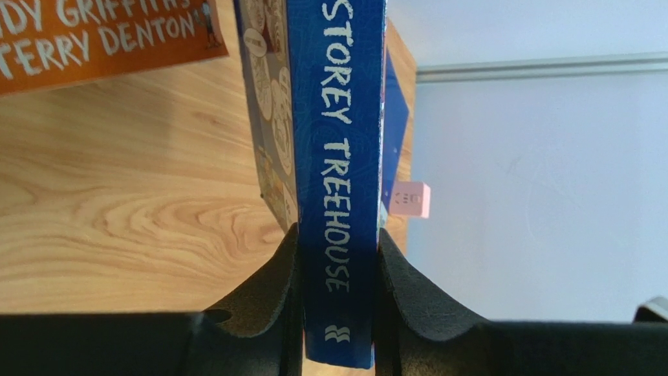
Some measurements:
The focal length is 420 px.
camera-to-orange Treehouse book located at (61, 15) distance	163 mm
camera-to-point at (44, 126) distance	192 mm
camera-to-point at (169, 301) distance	267 mm
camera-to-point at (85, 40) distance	169 mm
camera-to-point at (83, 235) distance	212 mm
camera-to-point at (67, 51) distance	166 mm
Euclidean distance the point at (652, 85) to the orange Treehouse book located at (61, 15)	914 mm
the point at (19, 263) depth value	185 mm
